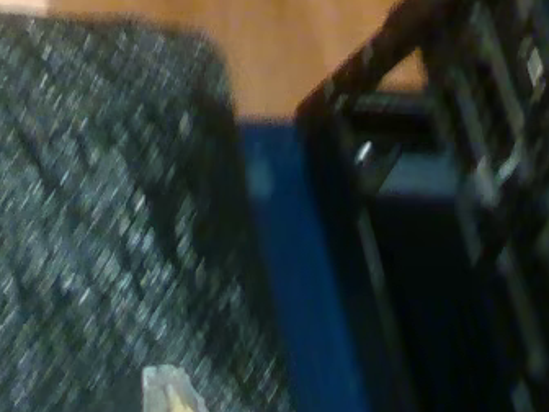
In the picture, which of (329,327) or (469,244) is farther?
(329,327)

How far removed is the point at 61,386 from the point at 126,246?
87mm

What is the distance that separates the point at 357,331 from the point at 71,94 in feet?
0.777

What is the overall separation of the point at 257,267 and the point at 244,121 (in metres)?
0.133

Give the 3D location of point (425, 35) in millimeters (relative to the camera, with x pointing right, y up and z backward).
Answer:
(84, 95, -572)

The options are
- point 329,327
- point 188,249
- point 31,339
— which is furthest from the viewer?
point 329,327

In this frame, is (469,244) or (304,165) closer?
(469,244)

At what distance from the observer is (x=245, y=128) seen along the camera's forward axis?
2.205 feet

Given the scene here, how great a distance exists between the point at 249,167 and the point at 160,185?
110mm

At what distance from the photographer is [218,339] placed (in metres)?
0.547

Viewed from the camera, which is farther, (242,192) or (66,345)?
(242,192)

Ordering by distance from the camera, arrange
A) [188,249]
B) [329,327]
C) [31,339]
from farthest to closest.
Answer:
1. [329,327]
2. [188,249]
3. [31,339]

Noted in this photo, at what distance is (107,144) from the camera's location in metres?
0.556

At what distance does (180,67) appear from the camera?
60.3cm

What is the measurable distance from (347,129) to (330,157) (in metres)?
0.021

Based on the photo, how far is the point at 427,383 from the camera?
62.5 centimetres

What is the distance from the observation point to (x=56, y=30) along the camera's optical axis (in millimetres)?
569

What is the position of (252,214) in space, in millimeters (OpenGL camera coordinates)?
(-13, -5, -595)

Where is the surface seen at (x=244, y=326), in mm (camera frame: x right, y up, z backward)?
(-17, -68, -559)

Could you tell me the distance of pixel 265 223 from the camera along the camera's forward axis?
0.648m

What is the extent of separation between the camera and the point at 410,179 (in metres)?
0.691

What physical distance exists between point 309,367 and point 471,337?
11.2 cm

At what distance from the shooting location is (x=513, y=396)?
0.519 m
